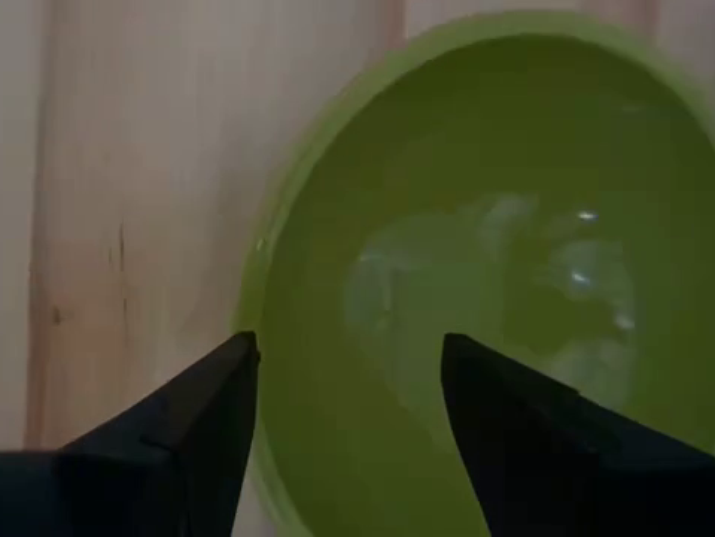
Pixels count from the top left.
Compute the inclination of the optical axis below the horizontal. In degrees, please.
69°.
